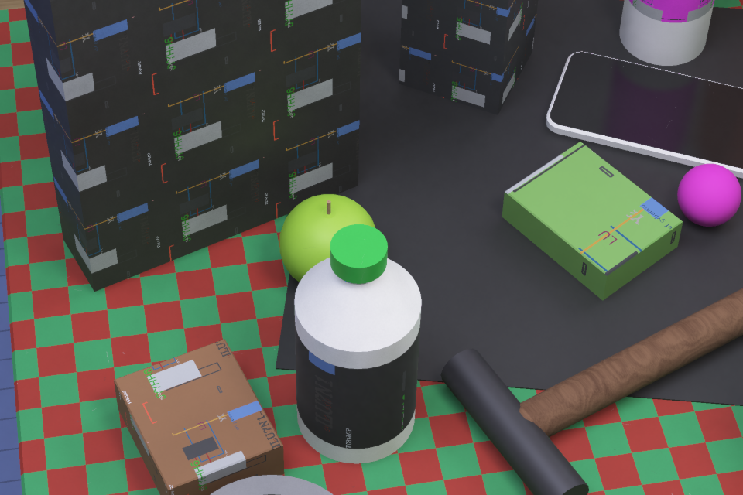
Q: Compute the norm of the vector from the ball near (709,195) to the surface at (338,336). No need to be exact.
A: Approximately 30 cm.
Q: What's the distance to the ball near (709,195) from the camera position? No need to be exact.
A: Approximately 118 cm.
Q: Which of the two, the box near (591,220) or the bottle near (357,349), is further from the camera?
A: The box.
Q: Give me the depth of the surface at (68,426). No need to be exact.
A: Approximately 110 cm.
